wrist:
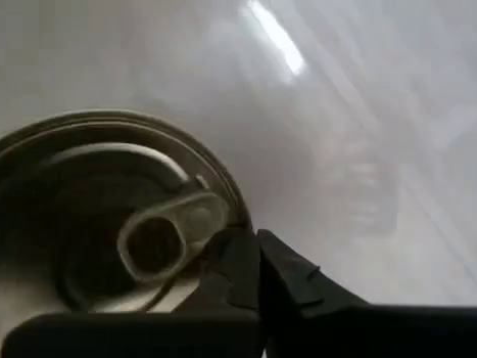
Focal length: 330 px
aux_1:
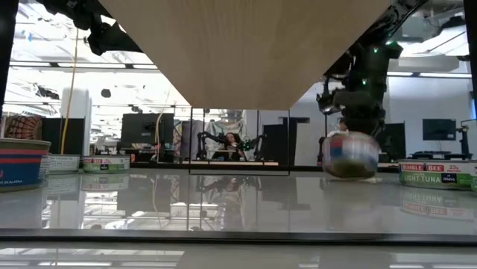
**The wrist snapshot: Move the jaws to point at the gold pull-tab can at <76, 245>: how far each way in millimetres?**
63mm left, then 5mm down

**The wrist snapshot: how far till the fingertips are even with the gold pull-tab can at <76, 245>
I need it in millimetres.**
6mm

